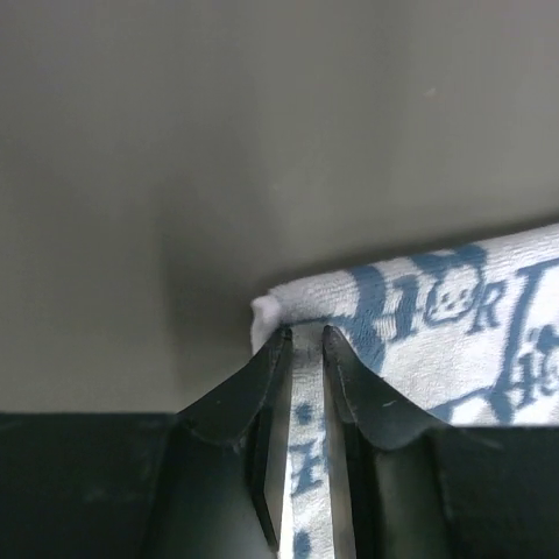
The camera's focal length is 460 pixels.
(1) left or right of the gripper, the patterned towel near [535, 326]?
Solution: Right, I think.
